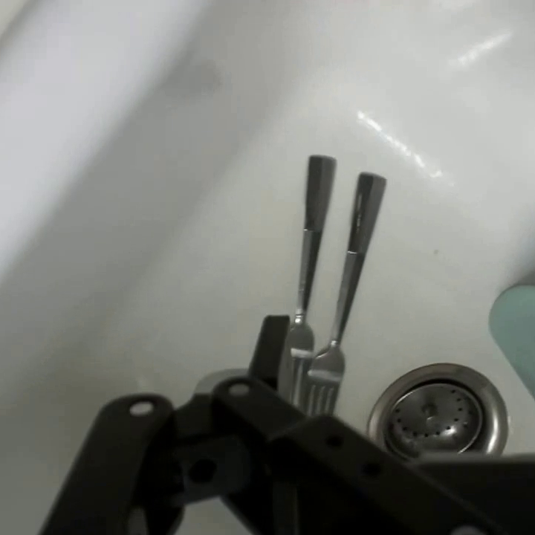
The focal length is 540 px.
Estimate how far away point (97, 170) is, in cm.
20.7
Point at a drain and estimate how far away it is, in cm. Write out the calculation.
Pixel: (439, 413)
Endpoints: (372, 413), (504, 407)
Apparent size = √((504 - 372)² + (413 - 407)²) = 132 px
Real size ≈ 10.8 cm
Distance = focal length × real size / apparent size = 540 × 10.8 / 132 = 44.2 cm
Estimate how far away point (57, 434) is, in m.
0.360
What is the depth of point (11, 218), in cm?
19.0
